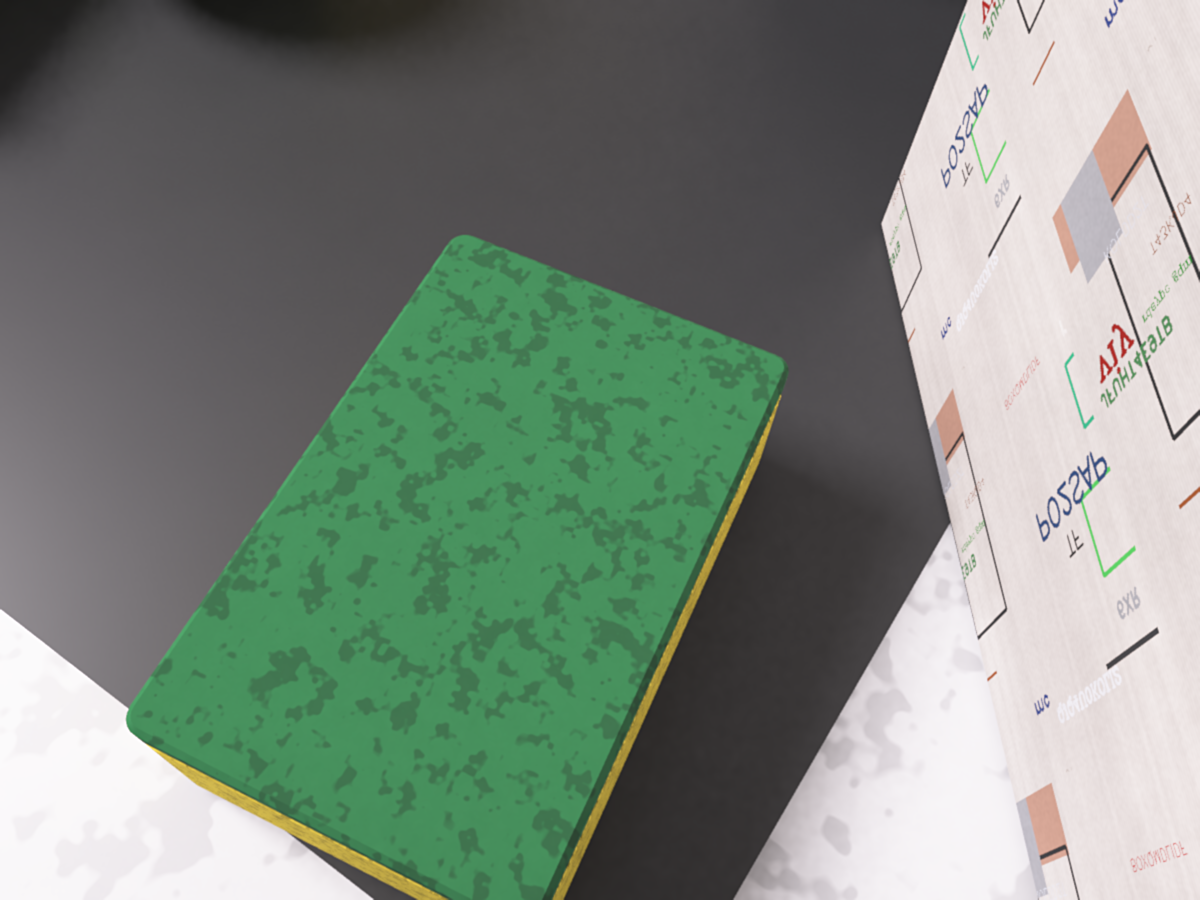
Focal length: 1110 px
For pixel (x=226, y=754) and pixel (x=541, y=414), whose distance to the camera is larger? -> pixel (x=541, y=414)
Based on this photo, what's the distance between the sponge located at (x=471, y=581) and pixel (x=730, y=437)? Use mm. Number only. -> 50
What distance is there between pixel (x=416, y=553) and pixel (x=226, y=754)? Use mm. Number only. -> 40
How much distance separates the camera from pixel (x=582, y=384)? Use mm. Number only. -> 190
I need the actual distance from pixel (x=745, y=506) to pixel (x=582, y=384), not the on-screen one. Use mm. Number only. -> 48
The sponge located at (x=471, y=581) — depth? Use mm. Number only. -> 171
